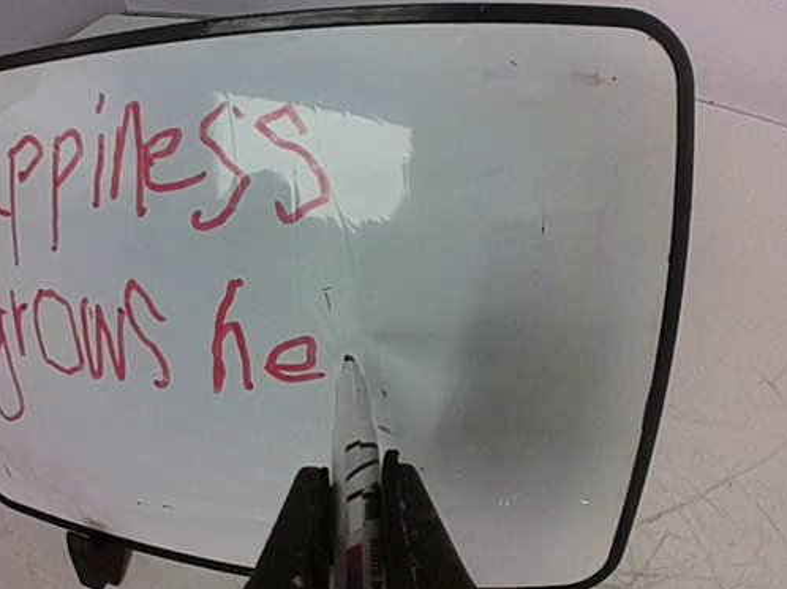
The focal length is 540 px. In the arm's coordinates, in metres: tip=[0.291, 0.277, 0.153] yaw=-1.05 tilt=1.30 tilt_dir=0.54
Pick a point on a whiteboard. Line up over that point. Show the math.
Whiteboard: at (166, 229)
Spot straight below the gripper: below the picture
Offset right in the picture ≈ -0.062 m
Offset up in the picture ≈ 0.086 m
Picture right, in the arm's axes = (cos(yaw), sin(yaw)) = (cos(-1.05), sin(-1.05)) = (0.498, -0.867)
Picture up, in the arm's axes = (-sin(yaw), cos(yaw)) = (0.867, 0.498)
Move = offset right × picture right + offset up × picture up = -0.062 × (0.498, -0.867) + 0.086 × (0.867, 0.498) = (0.044, 0.097) m
Target = tip + move = (0.291, 0.277) + (0.044, 0.097) = (0.335, 0.374) m
Length of the move = √(0.044² + 0.097²) = 0.107 m
Lined up already (within 0.02 m)? 0.107 ≥ 0.02, so no
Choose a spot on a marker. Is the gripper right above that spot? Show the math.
Marker: at (356, 444)
Spot straight below the gripper: below the picture
Offset right in the picture ≈ -0.002 m
Offset up in the picture ≈ 0.009 m
Picture right, in the arm's axes = (cos(yaw), sin(yaw)) = (cos(-1.05), sin(-1.05)) = (0.498, -0.867)
Picture up, in the arm's axes = (-sin(yaw), cos(yaw)) = (0.867, 0.498)
Move = offset right × picture right + offset up × picture up = -0.002 × (0.498, -0.867) + 0.009 × (0.867, 0.498) = (0.007, 0.006) m
Target = tip + move = (0.291, 0.277) + (0.007, 0.006) = (0.298, 0.283) m
Length of the move = √(0.007² + 0.006²) = 0.009 m
Lined up (within 0.02 m)? 0.009 < 0.02, so yes
